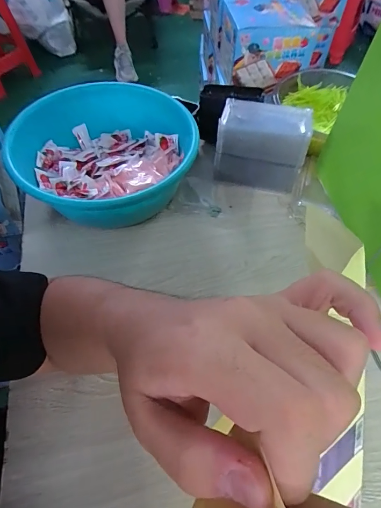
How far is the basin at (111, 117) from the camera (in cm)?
53.8
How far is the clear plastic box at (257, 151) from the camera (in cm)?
55.9
